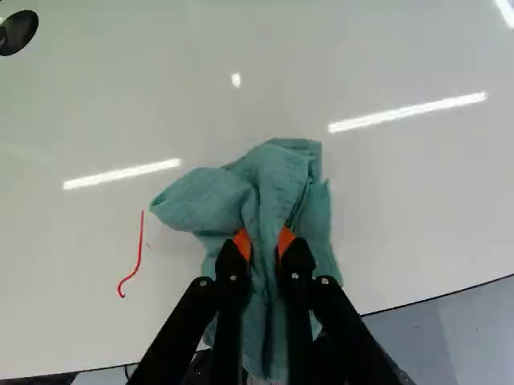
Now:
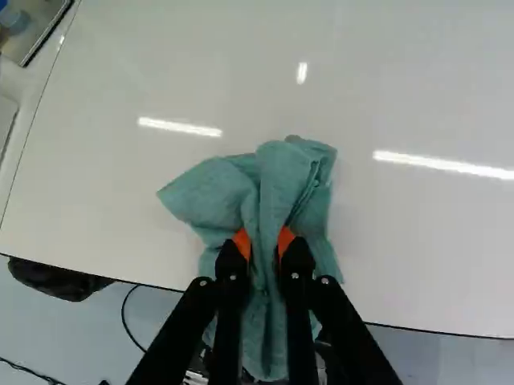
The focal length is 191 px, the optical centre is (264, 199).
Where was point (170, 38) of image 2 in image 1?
out of view
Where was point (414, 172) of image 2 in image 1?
hidden
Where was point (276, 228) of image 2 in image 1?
moved
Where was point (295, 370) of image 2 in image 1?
on the gripper
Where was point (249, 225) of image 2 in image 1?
moved
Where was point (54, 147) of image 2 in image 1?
out of view
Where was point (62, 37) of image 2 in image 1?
out of view
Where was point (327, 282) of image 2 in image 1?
on the gripper
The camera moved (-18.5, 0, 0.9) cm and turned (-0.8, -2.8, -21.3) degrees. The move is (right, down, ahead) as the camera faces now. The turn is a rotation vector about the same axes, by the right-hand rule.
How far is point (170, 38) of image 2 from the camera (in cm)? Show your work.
Same point in image 1: out of view, so can't triangulate
Depth by eye ≈ 22.9 cm
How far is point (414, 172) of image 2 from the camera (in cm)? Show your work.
Same point in image 1: hidden, so can't triangulate
Depth by eye ≈ 19.0 cm
